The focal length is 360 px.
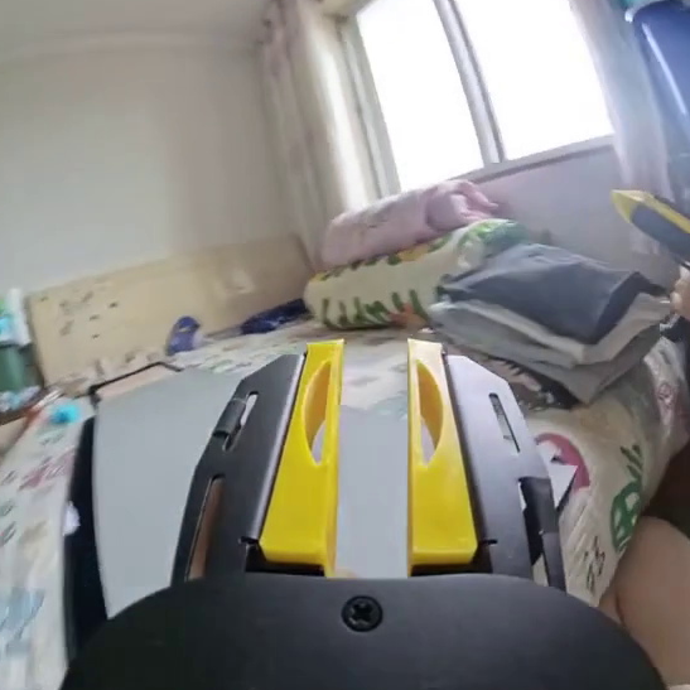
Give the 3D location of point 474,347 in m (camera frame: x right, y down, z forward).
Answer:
(0.589, 0.013, 1.542)

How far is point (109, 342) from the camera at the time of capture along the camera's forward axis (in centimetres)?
425.0

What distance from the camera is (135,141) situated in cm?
428.3

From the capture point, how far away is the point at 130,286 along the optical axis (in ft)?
14.513

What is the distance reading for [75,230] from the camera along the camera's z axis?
3.965m

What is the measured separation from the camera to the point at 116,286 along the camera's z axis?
430.6 cm

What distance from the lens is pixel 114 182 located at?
13.809ft

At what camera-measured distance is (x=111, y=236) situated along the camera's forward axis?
4.277 metres

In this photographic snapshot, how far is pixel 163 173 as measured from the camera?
15.068 feet

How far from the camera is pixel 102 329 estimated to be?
165.39 inches
